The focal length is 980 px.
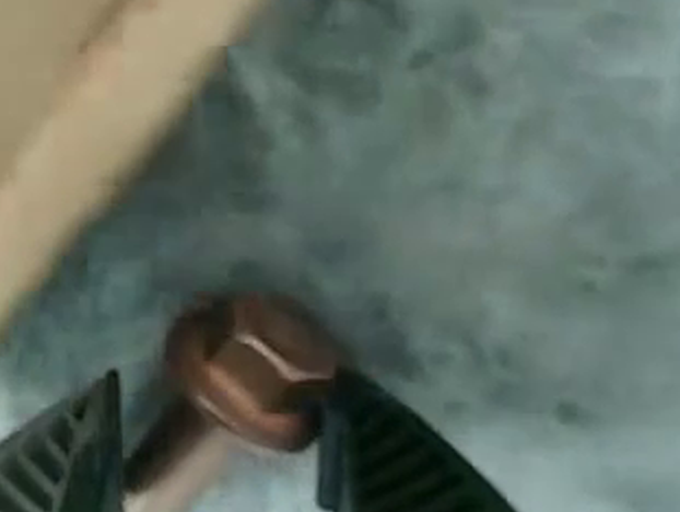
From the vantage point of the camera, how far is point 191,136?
11.4 cm

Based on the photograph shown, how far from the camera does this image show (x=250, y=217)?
0.118 meters

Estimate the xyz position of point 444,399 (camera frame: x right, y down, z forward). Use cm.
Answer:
(1.3, 1.8, 12.6)

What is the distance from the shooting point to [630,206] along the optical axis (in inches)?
4.65

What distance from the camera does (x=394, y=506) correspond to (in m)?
0.101

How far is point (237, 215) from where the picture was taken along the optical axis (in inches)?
4.63

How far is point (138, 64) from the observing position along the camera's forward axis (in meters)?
0.075

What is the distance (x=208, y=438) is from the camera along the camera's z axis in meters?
0.124

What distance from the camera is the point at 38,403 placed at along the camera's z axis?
5.04 inches

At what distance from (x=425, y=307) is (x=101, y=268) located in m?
0.040

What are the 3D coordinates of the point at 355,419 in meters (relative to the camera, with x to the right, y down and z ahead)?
(0.002, 0.019, 0.113)

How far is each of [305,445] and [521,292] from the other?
0.032 metres

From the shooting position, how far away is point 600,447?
129mm

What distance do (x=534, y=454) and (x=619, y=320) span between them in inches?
0.81

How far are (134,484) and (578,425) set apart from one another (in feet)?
0.189

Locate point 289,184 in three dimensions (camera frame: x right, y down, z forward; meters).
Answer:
(-0.006, -0.008, 0.116)

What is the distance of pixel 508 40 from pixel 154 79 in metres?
0.049

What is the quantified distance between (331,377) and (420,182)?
0.026m
